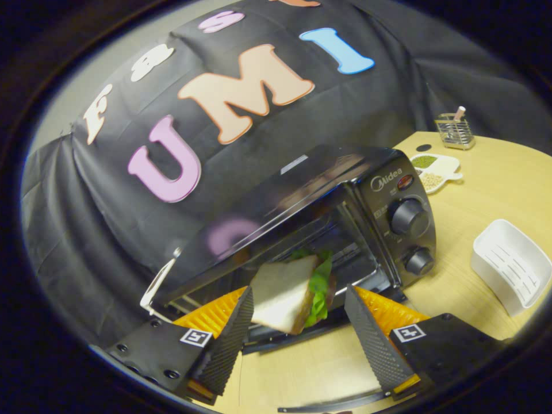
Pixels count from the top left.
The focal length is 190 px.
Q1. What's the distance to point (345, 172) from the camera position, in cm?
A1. 13.2

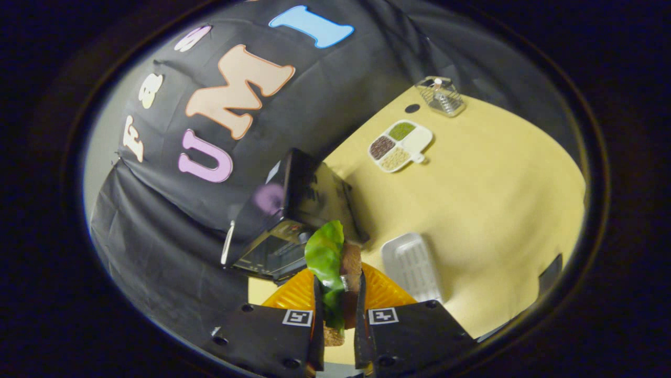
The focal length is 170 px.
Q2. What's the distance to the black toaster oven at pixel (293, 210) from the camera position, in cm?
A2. 23.5

